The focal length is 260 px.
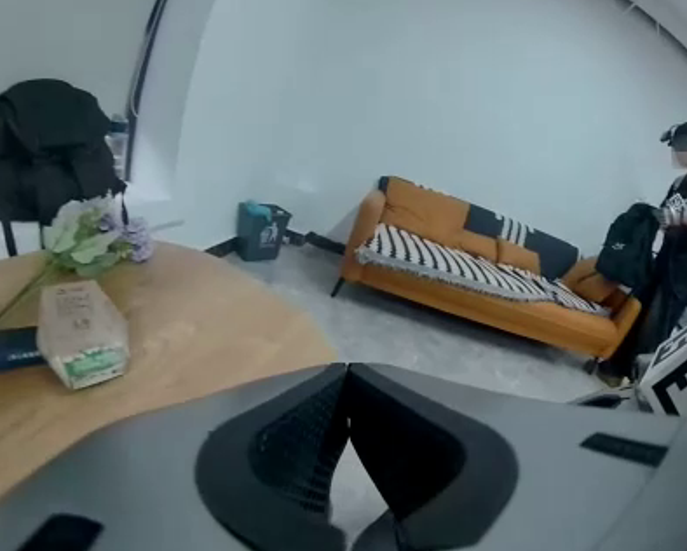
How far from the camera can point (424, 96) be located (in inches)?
54.30

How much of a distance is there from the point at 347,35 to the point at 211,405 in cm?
198.5

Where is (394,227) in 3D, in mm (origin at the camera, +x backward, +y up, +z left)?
(-1399, 258, -280)

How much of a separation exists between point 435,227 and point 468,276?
1.342 feet

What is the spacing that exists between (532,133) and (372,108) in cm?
107.3

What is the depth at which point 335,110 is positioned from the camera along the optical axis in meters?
1.496

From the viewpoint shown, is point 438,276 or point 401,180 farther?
point 401,180

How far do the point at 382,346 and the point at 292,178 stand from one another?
1243 mm

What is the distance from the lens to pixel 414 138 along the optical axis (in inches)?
58.84

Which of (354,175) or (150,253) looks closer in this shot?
(150,253)

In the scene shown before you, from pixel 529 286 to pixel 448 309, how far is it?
0.451m

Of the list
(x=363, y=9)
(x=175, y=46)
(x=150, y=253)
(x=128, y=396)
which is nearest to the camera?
(x=128, y=396)

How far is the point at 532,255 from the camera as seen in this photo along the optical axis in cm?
148.5

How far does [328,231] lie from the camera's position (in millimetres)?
1840

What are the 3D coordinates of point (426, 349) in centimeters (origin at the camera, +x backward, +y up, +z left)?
(-116.8, -34.3, -37.4)

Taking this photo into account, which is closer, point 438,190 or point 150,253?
point 150,253

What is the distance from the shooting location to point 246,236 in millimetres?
1334

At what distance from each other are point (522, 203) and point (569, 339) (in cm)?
91.5

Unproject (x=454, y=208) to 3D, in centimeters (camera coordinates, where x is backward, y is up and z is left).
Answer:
(-147.5, 39.4, -66.8)

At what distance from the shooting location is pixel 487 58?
120.8 cm

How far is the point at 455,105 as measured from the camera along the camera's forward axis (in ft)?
4.482

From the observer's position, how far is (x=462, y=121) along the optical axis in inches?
54.96

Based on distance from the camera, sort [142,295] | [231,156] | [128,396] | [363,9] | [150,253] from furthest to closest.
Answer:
[363,9]
[231,156]
[150,253]
[142,295]
[128,396]
